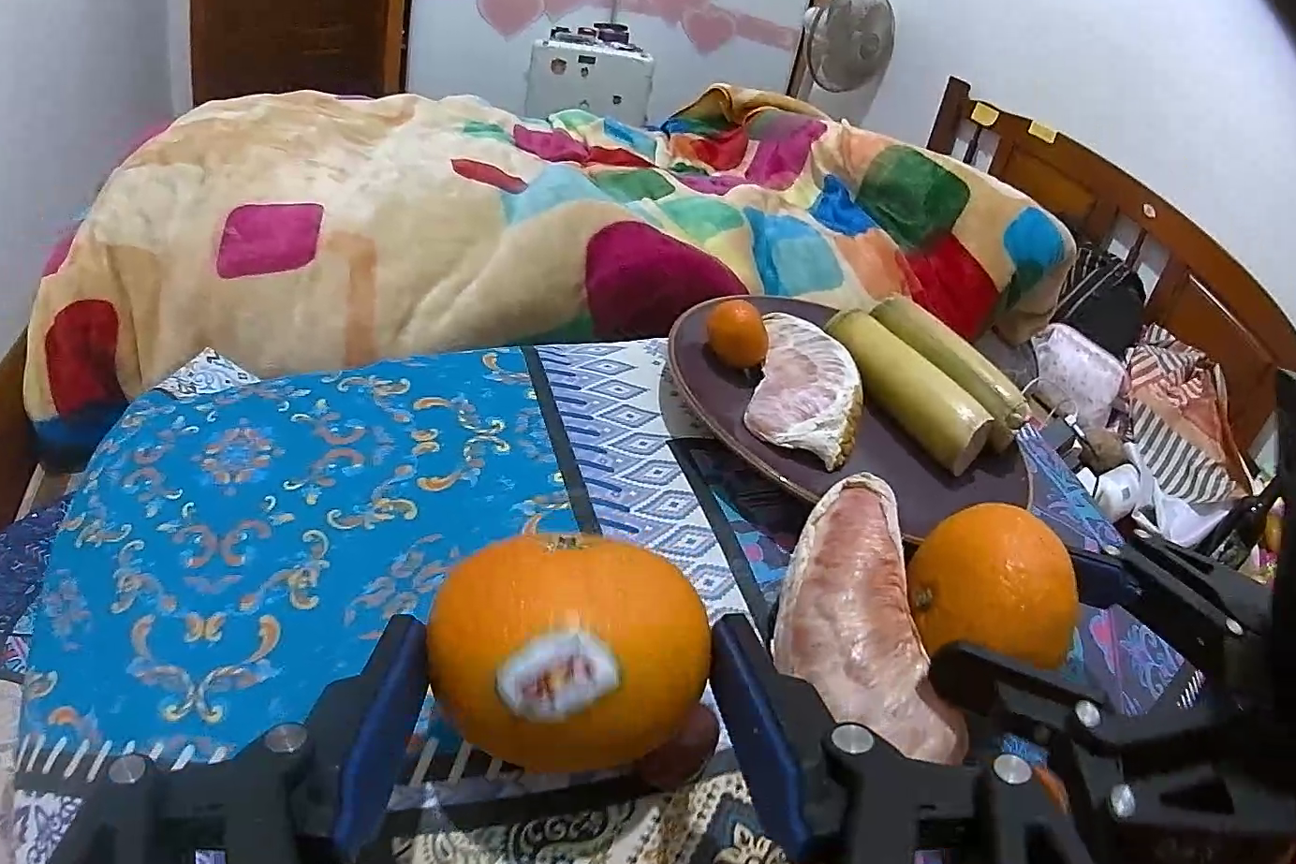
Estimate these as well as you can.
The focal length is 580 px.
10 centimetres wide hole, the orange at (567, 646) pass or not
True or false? True
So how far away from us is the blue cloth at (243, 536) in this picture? Roughly 17.7 centimetres.
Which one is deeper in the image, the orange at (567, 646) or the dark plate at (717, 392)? It would be the dark plate.
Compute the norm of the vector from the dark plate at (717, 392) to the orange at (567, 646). Somewhere around 18.2 centimetres.
